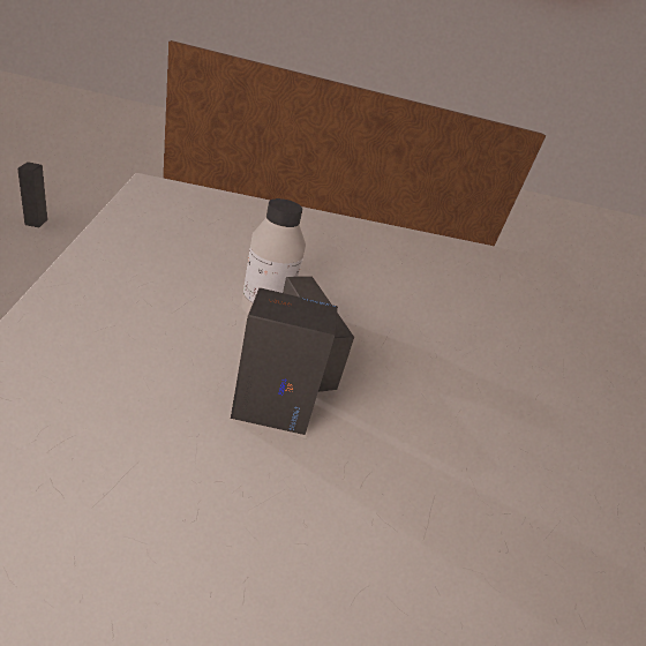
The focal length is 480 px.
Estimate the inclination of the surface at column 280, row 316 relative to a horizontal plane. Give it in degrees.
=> Roughly 1 deg.
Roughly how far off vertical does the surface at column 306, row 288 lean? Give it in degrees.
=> Roughly 90 deg.
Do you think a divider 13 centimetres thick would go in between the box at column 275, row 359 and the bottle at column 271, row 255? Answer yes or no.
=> No.
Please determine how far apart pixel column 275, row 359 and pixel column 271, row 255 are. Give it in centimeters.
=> Roughly 13 centimetres.
